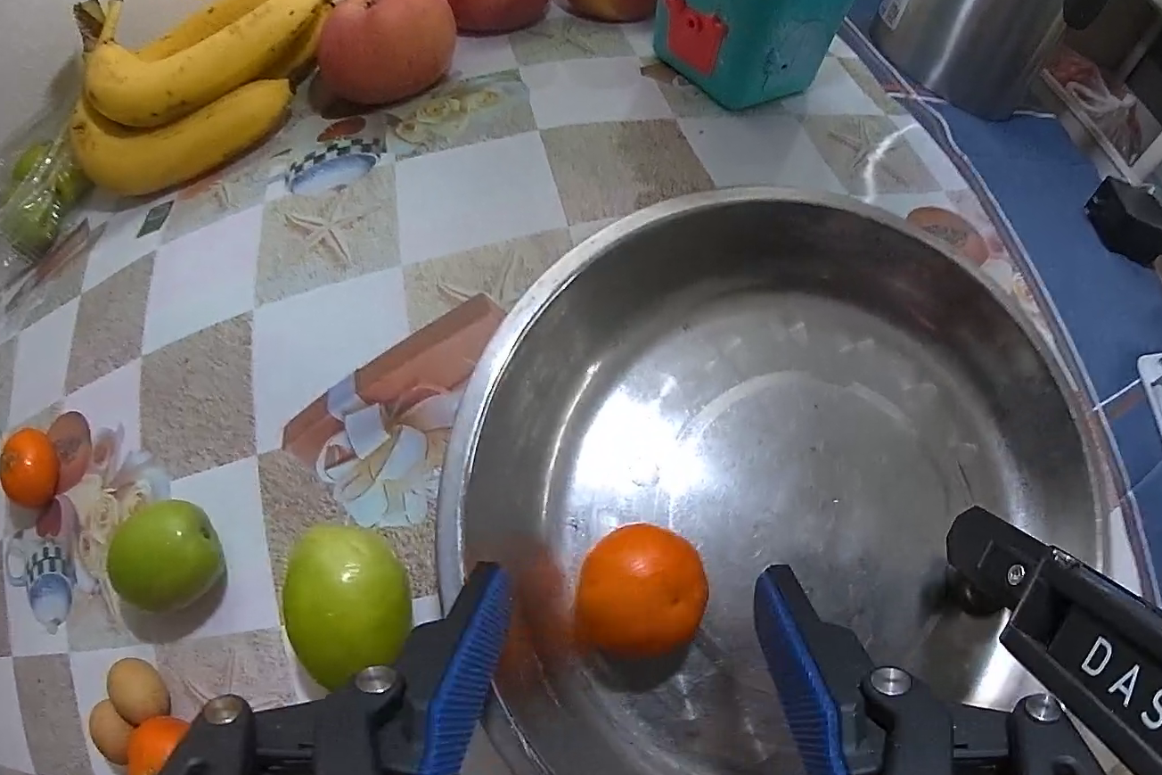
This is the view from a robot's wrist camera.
I'm wondering whether the small orange tangerine seen at (x=640, y=591) is less wide than 77 millimetres.
a: No
b: Yes
Answer: b: Yes
Let me check the distance from the small orange tangerine seen at (x=640, y=591) to the shiny metal bowl seen at (x=797, y=229).
a: 227 millimetres
b: 140 millimetres
c: 86 millimetres
Answer: b: 140 millimetres
